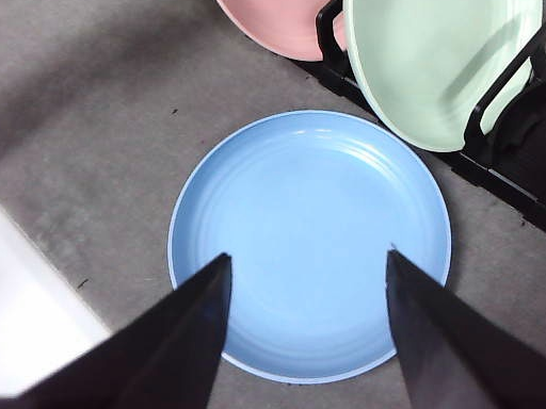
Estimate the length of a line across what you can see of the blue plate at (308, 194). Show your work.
Actual size ≈ 19.9 cm
Edge pixels: (234, 133), (391, 356)
Size in the image = √((391 - 234)² + (356 - 133)²) = 273 px
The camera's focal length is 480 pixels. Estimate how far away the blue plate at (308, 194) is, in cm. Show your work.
Distance = focal length · actual size / size in the image = 480 · 19.9 / 273 = 35.0 cm
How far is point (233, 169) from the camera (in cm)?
38.5
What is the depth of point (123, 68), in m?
0.46
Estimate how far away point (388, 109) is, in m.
0.33
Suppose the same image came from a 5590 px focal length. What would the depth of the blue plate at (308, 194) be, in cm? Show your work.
Distance = focal length · actual size / size in the image = 5590 · 19.9 / 273 = 407.5 cm
